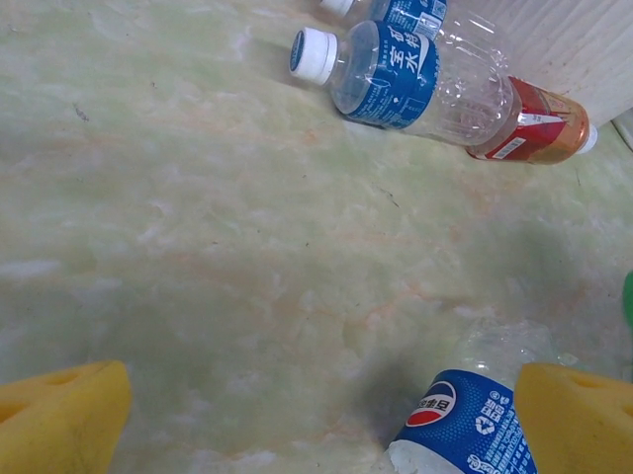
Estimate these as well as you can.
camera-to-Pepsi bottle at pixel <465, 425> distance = 15 cm
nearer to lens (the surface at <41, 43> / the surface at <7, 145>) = the surface at <7, 145>
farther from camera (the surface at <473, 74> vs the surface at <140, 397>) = the surface at <473, 74>
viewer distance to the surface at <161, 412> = 15 cm
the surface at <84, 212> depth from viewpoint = 18 cm
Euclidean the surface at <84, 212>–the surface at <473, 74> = 26 cm
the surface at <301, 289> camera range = 20 cm
